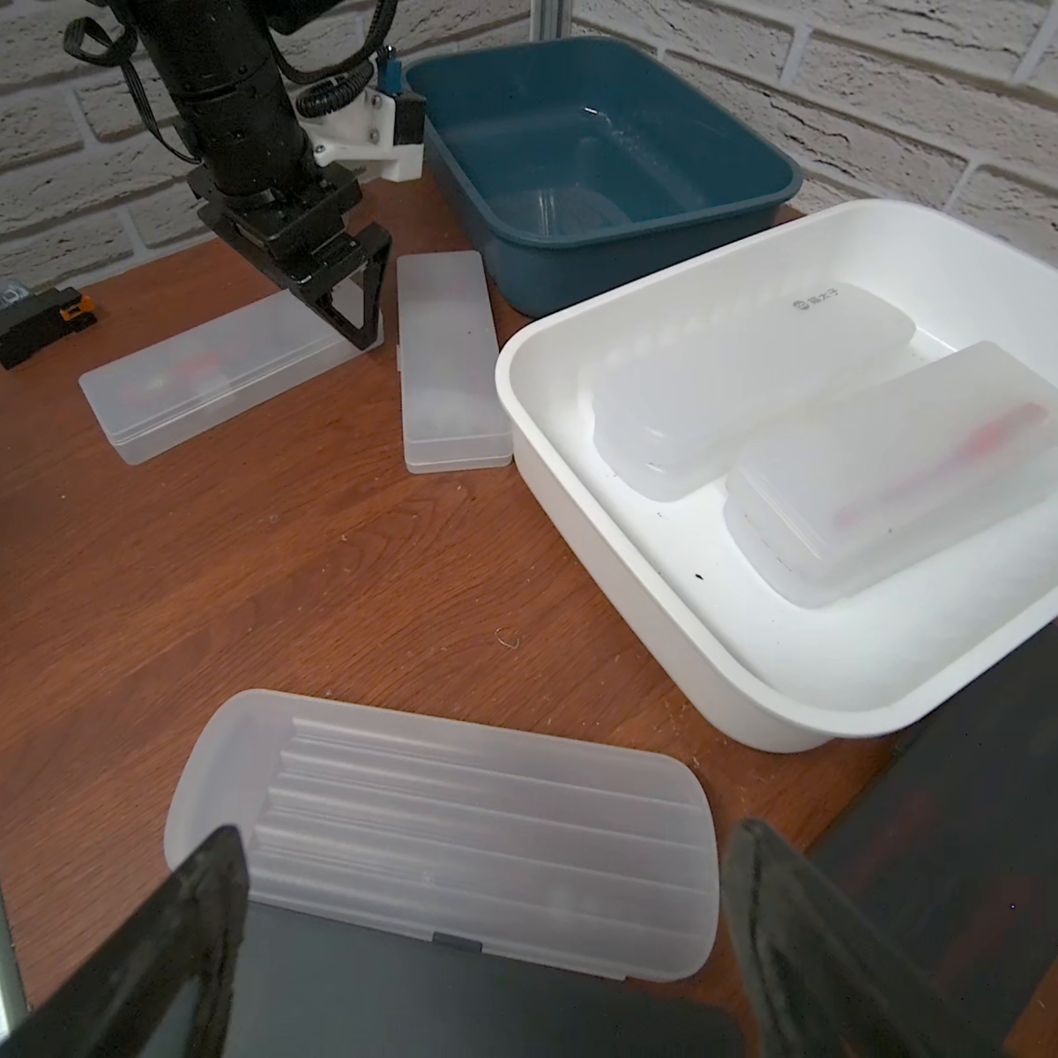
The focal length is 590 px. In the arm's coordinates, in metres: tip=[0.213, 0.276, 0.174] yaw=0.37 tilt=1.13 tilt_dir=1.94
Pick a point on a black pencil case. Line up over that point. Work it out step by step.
Black pencil case: at (456, 999)
Spot straight below the gripper: (487, 947)
Offset right in the picture ~ -0.010 m
Offset up in the picture ~ -0.013 m
Picture right, in the arm's axes = (cos(yaw), sin(yaw)) = (cos(0.37), sin(0.37)) = (0.932, 0.362)
Picture up, in the arm's axes = (-sin(yaw), cos(yaw)) = (-0.362, 0.932)
Move = offset right * picture right + offset up * picture up = -0.010 * (0.932, 0.362) + (-0.013) * (-0.362, 0.932) = (-0.005, -0.016) m
New position = tip + move = (0.213, 0.276) + (-0.005, -0.016) = (0.208, 0.260) m
Distance to move = sqrt((-0.005)**2 + (-0.016)**2) = 0.017 m
Lined up before the move (within 0.02 m)? 0.017 < 0.02, so yes
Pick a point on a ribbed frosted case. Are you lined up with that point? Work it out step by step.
Ribbed frosted case: at (443, 824)
Spot straight below the gripper: (487, 947)
Offset right in the picture ~ -0.018 m
Offset up in the picture ~ 0.039 m
Picture right, in the arm's axes = (cos(yaw), sin(yaw)) = (cos(0.37), sin(0.37)) = (0.932, 0.362)
Picture up, in the arm's axes = (-sin(yaw), cos(yaw)) = (-0.362, 0.932)
Move = offset right * picture right + offset up * picture up = -0.018 * (0.932, 0.362) + 0.039 * (-0.362, 0.932) = (-0.031, 0.030) m
New position = tip + move = (0.213, 0.276) + (-0.031, 0.030) = (0.182, 0.306) m
Distance to move = sqrt((-0.031)**2 + 0.030**2) = 0.043 m
Lined up (within 0.02 m)? 0.043 >= 0.02, so no
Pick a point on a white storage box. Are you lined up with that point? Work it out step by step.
White storage box: at (639, 568)
Spot straight below the gripper: (487, 947)
Offset right in the picture ~ 0.060 m
Offset up in the picture ~ 0.118 m
Picture right, in the arm's axes = (cos(yaw), sin(yaw)) = (cos(0.37), sin(0.37)) = (0.932, 0.362)
Picture up, in the arm's axes = (-sin(yaw), cos(yaw)) = (-0.362, 0.932)
Move = offset right * picture right + offset up * picture up = 0.060 * (0.932, 0.362) + 0.118 * (-0.362, 0.932) = (0.013, 0.132) m
New position = tip + move = (0.213, 0.276) + (0.013, 0.132) = (0.226, 0.408) m
Distance to move = sqrt(0.013**2 + 0.132**2) = 0.133 m
Lined up (within 0.02 m)? 0.133 >= 0.02, so no
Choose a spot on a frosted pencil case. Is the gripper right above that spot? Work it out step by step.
Frosted pencil case: at (217, 381)
Spot straight below the gripper: (487, 947)
Offset right in the picture ~ -0.184 m
Offset up in the picture ~ 0.290 m
Picture right, in the arm's axes = (cos(yaw), sin(yaw)) = (cos(0.37), sin(0.37)) = (0.932, 0.362)
Picture up, in the arm's axes = (-sin(yaw), cos(yaw)) = (-0.362, 0.932)
Move = offset right * picture right + offset up * picture up = -0.184 * (0.932, 0.362) + 0.290 * (-0.362, 0.932) = (-0.276, 0.204) m
New position = tip + move = (0.213, 0.276) + (-0.276, 0.204) = (-0.063, 0.480) m
Distance to move = sqrt((-0.276)**2 + 0.204**2) = 0.343 m
Lined up (within 0.02 m)? 0.343 >= 0.02, so no
